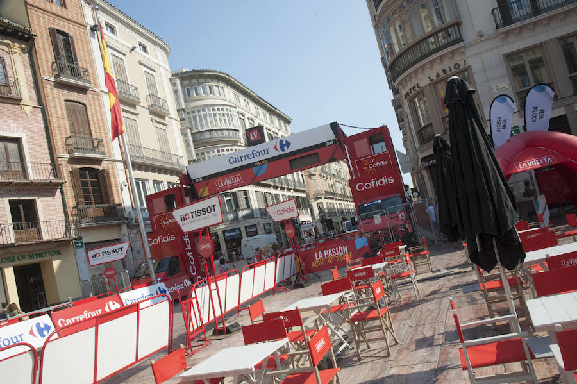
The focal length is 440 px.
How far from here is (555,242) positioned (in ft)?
22.8

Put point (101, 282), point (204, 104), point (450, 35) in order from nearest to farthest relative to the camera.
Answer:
point (450, 35) < point (101, 282) < point (204, 104)

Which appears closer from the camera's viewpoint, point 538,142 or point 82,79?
point 538,142

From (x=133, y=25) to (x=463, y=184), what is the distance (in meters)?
33.5

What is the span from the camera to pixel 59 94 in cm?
2517

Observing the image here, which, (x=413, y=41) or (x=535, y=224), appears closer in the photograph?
(x=535, y=224)

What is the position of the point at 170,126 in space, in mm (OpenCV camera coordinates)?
(-9525, -5266, 35125)

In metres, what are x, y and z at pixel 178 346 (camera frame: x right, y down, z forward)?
(-2.38, 3.35, 9.46)

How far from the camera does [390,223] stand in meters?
15.9

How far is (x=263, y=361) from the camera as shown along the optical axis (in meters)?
4.42

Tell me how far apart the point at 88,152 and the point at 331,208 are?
52.2m

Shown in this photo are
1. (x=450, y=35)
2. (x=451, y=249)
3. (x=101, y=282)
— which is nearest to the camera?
(x=451, y=249)

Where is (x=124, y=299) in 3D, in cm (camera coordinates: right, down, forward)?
(-455, 297, 1211)

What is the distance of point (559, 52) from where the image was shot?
18516 mm

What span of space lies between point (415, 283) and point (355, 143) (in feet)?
25.3

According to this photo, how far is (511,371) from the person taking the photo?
4688 mm

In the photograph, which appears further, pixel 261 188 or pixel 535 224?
pixel 261 188

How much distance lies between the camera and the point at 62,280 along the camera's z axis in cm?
2309

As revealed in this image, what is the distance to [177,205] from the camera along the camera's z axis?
56.4 feet

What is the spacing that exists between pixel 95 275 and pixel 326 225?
3500 cm

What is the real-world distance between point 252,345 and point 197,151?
4296cm

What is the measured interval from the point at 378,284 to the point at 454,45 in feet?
54.6

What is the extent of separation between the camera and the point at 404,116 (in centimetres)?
4219
